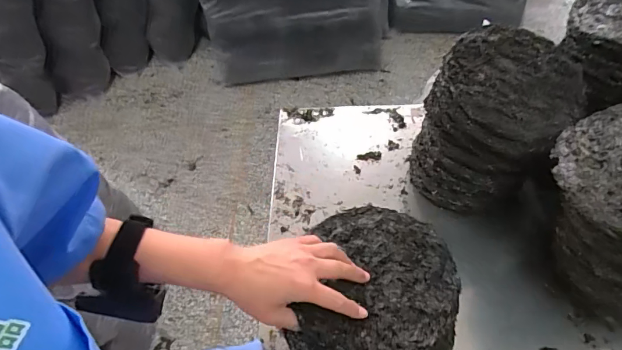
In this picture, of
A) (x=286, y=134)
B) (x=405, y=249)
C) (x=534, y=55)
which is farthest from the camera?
(x=286, y=134)

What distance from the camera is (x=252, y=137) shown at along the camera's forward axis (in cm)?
206.0

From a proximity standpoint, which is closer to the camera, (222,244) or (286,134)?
(222,244)

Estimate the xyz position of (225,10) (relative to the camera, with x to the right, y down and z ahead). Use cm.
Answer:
(-39.5, -79.7, 207.9)

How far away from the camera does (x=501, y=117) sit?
510 millimetres

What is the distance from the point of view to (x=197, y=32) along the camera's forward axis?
2.35 meters

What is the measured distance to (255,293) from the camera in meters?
0.41

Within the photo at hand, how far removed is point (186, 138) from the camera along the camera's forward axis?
210.0 centimetres

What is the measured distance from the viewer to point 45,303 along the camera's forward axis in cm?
20.1

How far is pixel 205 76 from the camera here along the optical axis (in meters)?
2.49

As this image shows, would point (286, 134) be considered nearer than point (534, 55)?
No

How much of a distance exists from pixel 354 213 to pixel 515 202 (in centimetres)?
33.1

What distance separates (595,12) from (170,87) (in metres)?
2.24

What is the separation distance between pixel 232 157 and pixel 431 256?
159.1 cm

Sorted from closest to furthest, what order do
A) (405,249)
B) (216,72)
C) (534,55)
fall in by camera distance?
(405,249) → (534,55) → (216,72)

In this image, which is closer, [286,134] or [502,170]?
[502,170]

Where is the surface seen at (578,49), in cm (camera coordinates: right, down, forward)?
(38.7, -18.3, 54.1)

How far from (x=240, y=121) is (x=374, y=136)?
1.40 m

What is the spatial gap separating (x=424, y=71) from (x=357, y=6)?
576 millimetres

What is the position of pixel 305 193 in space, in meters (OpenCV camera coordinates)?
(-0.006, 0.035, 0.790)

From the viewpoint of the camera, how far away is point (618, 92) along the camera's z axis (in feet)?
1.65

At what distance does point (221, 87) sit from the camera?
239.8 cm

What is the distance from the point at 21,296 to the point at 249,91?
7.315 ft
